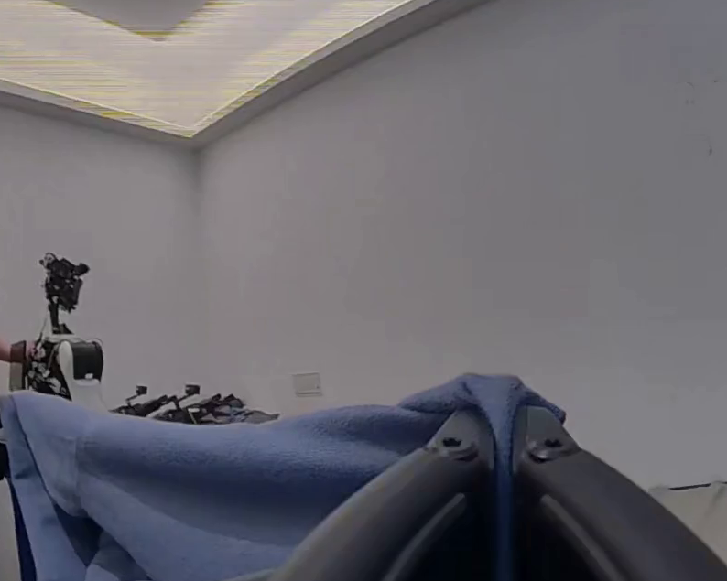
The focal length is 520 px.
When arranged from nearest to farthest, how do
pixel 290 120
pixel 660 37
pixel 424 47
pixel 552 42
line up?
pixel 660 37
pixel 552 42
pixel 424 47
pixel 290 120

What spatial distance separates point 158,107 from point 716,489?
10.055 ft

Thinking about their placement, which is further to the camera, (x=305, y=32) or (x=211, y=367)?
(x=211, y=367)

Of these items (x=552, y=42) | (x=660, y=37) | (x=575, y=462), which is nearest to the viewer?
(x=575, y=462)

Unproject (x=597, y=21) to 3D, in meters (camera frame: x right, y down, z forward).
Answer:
(0.772, -0.917, 1.477)

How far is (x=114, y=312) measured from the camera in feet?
8.306

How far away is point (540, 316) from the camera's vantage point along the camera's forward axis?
164.9cm

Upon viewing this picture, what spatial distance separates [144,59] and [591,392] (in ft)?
8.513

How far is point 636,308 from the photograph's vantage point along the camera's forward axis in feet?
4.721

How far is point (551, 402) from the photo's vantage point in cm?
163.0

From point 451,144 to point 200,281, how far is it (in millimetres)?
1713

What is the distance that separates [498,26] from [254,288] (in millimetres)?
1674

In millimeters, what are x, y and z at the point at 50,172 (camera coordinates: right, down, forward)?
(-1613, -505, 2347)

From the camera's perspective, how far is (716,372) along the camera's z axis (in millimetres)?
1281

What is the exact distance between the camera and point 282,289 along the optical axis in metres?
2.478

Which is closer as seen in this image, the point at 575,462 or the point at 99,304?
the point at 575,462

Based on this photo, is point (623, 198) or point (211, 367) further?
point (211, 367)

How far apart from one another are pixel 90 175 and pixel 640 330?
2.618 m

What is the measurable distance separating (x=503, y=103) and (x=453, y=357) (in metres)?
0.937

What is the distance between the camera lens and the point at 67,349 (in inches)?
62.14

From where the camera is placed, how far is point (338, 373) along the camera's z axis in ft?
7.399

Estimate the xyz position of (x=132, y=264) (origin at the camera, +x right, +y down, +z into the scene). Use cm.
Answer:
(-122.9, -9.4, 263.8)

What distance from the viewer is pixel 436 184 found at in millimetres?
1908
